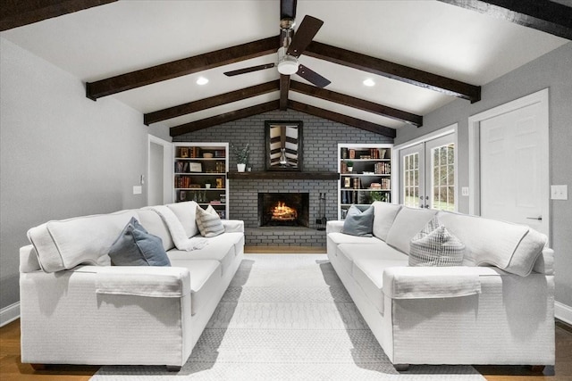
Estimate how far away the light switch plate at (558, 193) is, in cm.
261.4
